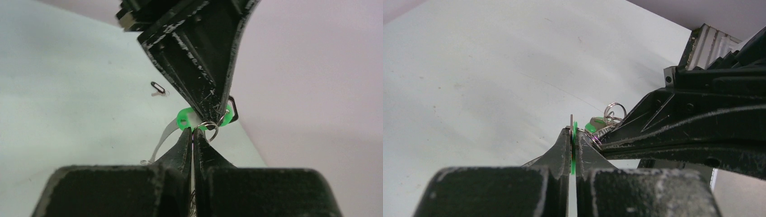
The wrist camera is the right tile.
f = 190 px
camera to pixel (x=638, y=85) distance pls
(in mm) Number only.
497

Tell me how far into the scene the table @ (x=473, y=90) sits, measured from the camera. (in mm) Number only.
434

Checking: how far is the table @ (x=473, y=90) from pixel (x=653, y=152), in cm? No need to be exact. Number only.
42

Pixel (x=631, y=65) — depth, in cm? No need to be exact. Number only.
53

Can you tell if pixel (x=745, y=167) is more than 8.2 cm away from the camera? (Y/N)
Y

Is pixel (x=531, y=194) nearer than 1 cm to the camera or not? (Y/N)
N

